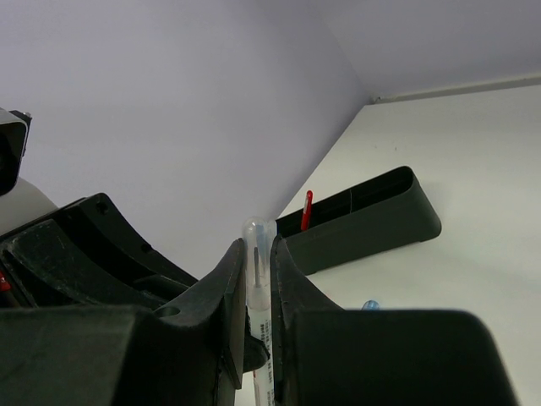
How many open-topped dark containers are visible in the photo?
There is one open-topped dark container.

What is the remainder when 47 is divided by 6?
The remainder is 5.

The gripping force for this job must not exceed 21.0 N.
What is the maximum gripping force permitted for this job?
The maximum permitted gripping force is 21.0 N.

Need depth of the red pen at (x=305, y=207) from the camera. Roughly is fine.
The depth is 19in.

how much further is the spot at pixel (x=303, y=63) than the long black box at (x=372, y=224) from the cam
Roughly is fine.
Looks like 11in.

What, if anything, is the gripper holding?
The gripper is holding a slender, mostly white, pen-like object.

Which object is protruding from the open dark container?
A slender red pen-like object

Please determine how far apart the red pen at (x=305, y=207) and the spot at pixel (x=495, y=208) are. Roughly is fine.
They're about 10in apart.

